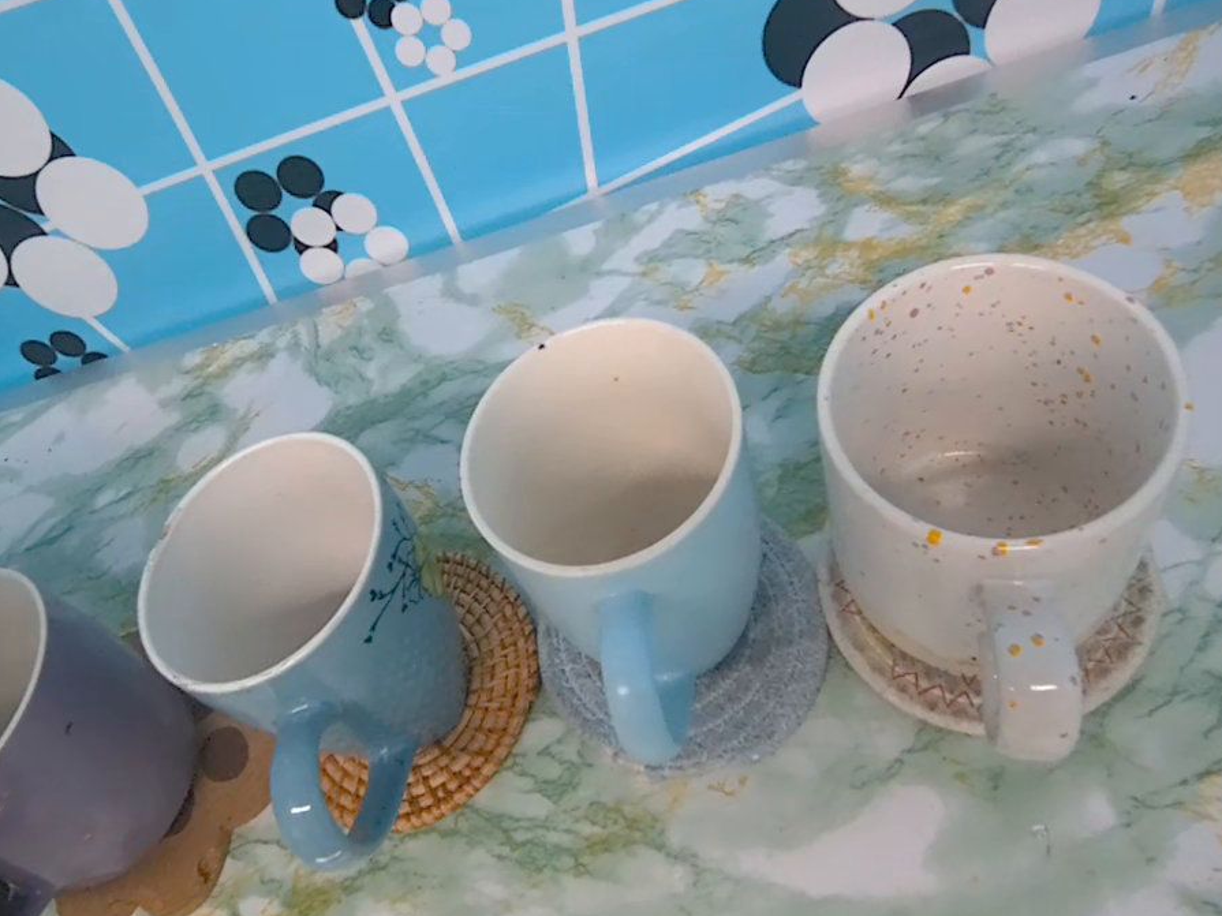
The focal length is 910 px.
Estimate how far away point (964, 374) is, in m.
0.296
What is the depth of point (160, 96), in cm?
45.7
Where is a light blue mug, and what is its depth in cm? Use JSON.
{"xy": [358, 690], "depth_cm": 27.5}
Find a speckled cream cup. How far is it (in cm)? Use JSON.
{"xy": [1005, 400], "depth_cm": 30.1}
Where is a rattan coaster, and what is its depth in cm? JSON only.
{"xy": [459, 763], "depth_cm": 33.5}
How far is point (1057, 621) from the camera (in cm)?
21.6
